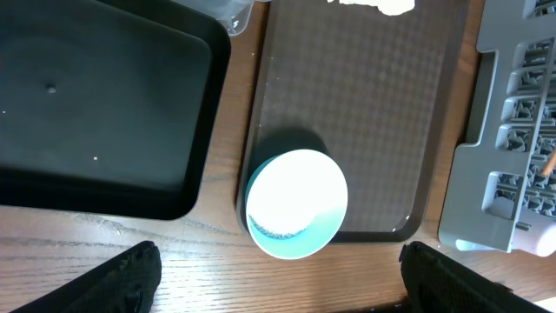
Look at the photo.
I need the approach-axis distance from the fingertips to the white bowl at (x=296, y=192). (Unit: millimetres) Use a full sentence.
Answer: Only counting the approach direction, the white bowl at (x=296, y=192) is forward of the fingertip plane by 210 millimetres.
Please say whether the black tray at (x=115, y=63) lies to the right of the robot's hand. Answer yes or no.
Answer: no
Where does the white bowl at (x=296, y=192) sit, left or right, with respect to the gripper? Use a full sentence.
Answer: The white bowl at (x=296, y=192) is positioned to the gripper's right.
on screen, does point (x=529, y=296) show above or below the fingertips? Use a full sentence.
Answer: In the photo, point (x=529, y=296) is below the fingertips.
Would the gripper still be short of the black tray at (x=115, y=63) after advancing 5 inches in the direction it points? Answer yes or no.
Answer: yes
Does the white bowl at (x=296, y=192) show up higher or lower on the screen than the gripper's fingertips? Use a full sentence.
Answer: In the image, the white bowl at (x=296, y=192) appears higher than the gripper's fingertips.
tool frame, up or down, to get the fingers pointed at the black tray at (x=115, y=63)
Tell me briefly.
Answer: Shift up.
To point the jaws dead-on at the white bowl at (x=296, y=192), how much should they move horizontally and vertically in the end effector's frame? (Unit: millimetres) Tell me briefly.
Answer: Move the gripper 20 millimetres right and 112 millimetres down.
